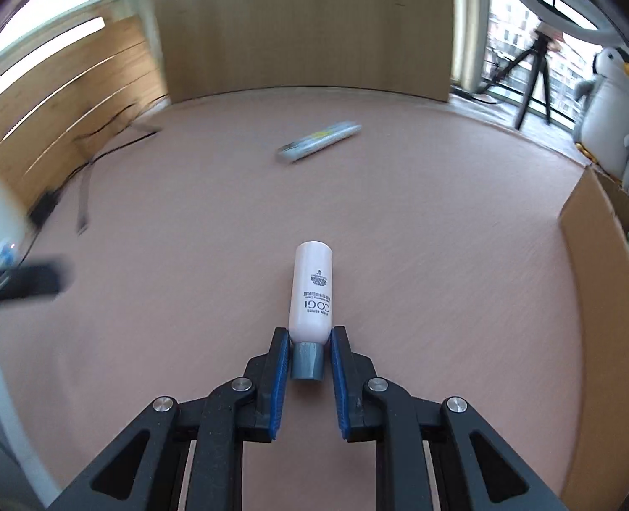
0.089 metres — is the pale pink tube at (312,292) closer than that to the camera?
A. No B. Yes
A
What's the depth of the pink cloth at (434,212) in this frame?
A. 0.10 metres B. 0.16 metres
B
What's the camera depth reading for pixel (153,218)?
A. 0.11 metres B. 0.18 metres
B
what is distance of pixel (254,144) to the camera
A. 0.23 metres B. 0.12 metres C. 0.03 metres D. 0.06 metres
A
